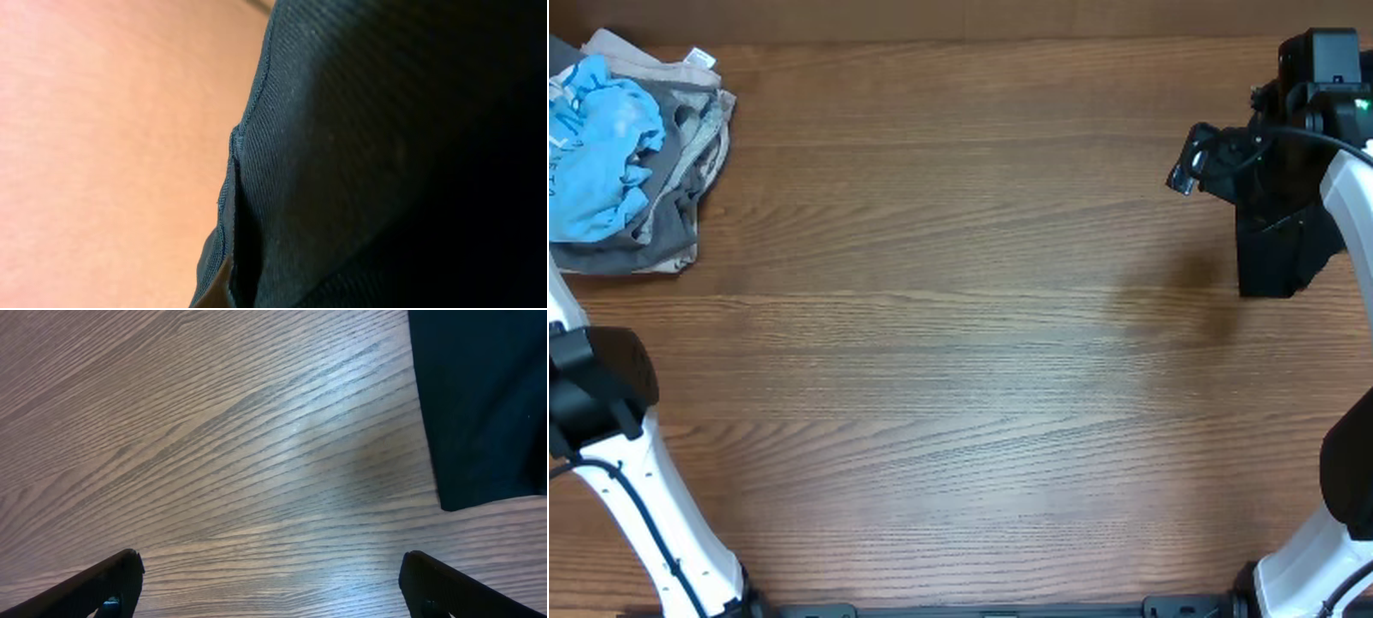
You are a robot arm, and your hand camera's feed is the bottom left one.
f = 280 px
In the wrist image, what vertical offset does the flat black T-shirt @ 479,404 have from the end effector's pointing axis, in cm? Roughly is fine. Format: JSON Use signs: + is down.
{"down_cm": -3}
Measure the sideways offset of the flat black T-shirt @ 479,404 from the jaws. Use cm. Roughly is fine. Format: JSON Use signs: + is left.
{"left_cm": -15}
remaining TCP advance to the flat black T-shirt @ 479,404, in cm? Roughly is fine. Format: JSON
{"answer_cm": 12}
